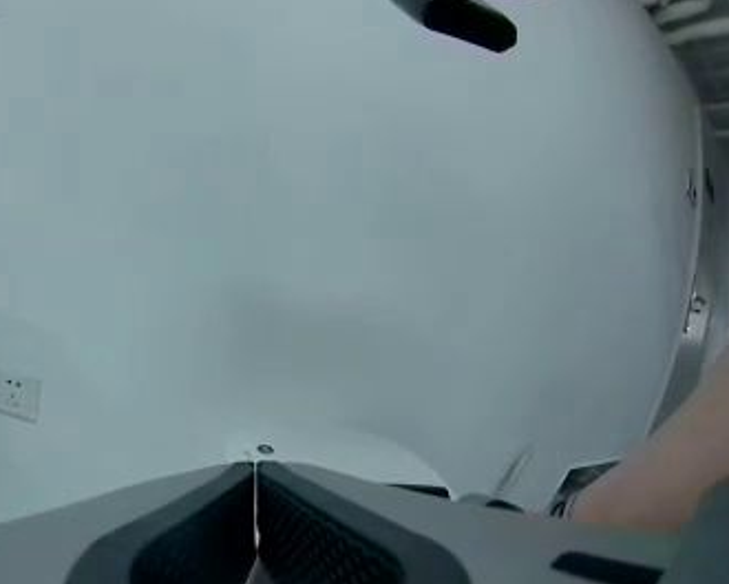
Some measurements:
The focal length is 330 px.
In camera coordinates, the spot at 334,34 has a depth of 19.1 inches.
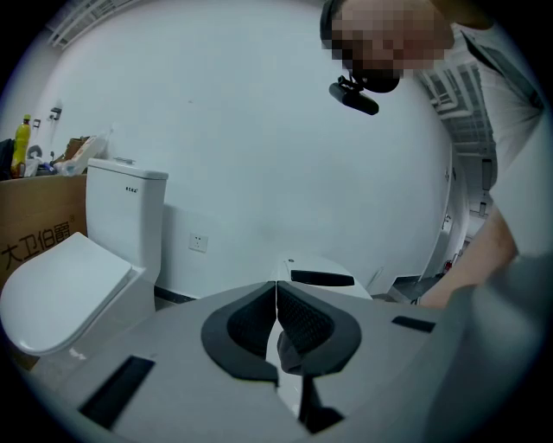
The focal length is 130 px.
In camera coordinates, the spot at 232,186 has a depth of 19.9 inches.
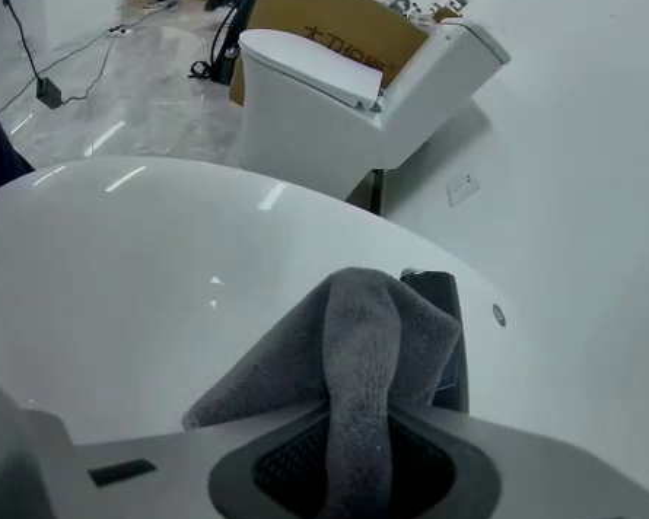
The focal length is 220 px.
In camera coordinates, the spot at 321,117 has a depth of 20.9 inches.
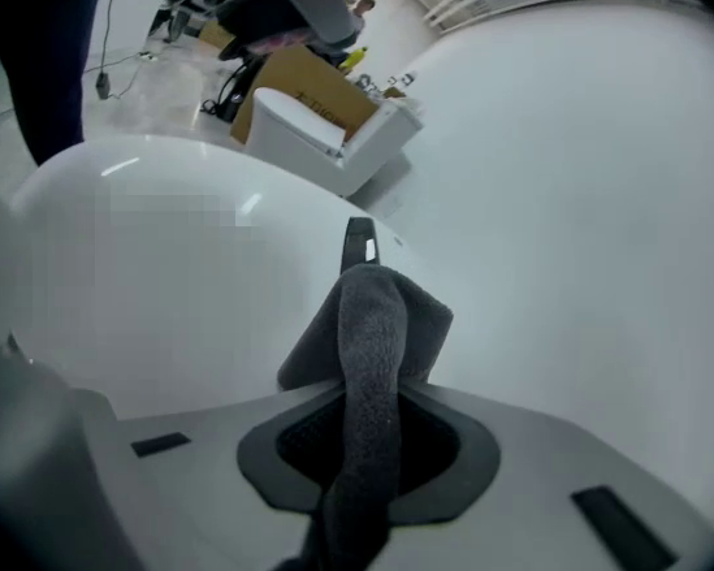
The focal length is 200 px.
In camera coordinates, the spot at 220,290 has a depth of 5.9 inches.
